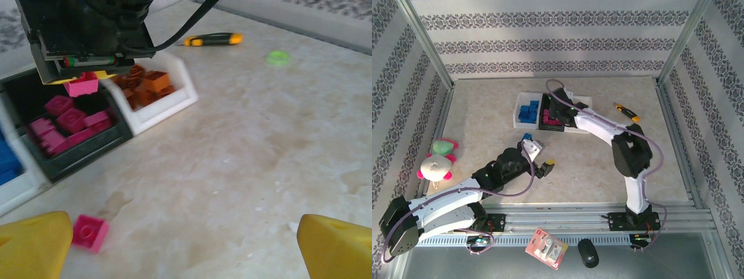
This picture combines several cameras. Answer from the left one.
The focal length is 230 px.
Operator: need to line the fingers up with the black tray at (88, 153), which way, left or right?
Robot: left
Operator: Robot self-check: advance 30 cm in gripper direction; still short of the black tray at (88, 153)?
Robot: No
